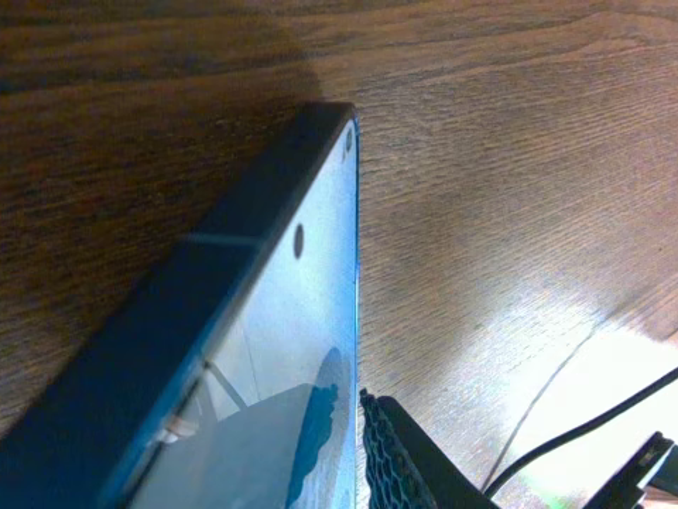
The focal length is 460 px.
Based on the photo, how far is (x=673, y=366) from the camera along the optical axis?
428 millimetres

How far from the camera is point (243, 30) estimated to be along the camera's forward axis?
0.211 feet

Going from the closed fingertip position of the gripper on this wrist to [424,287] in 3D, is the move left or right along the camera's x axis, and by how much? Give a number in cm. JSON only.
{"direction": "right", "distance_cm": 2.7}

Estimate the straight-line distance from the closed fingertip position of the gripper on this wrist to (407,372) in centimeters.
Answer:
4.7

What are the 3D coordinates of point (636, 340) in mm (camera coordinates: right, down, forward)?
(185, 54, 293)

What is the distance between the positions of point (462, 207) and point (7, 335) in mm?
97

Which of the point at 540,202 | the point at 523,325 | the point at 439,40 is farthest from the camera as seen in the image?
the point at 523,325

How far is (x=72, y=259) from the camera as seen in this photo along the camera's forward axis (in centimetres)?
6.3

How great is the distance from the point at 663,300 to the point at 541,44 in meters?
0.249

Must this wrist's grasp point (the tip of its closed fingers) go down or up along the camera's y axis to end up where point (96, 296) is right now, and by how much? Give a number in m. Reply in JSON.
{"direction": "up", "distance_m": 0.028}

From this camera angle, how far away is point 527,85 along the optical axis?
0.111 meters

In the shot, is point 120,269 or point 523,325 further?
point 523,325

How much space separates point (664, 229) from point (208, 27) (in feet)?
0.794

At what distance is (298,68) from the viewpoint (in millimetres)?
72

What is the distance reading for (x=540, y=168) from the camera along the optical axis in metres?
0.131

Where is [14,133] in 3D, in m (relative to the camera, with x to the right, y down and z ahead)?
(-0.039, -0.014, 0.053)

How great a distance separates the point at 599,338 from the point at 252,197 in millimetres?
234

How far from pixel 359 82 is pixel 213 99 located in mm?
27

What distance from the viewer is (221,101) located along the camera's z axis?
6.7cm

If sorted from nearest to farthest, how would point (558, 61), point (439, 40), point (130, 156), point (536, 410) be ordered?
point (130, 156) < point (439, 40) < point (558, 61) < point (536, 410)

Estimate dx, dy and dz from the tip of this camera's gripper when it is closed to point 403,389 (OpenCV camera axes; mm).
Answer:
(24, 6, 42)

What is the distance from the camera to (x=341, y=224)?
7.9 centimetres

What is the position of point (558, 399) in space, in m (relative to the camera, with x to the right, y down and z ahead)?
(0.115, 0.076, 0.244)

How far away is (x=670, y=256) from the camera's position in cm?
25.5

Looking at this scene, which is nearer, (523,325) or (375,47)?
(375,47)

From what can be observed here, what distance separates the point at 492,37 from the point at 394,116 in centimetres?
2.9
